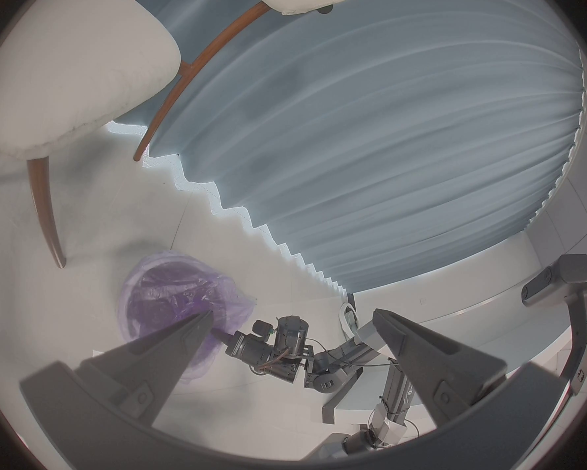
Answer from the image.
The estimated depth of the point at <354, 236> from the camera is 41.7 inches.
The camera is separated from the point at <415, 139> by 20.9 inches.
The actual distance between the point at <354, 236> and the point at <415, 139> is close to 26.1 inches.
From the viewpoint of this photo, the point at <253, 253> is 35.7 inches away.
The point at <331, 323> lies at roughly 59.7 inches from the camera.
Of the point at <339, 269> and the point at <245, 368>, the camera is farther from the point at <339, 269>.
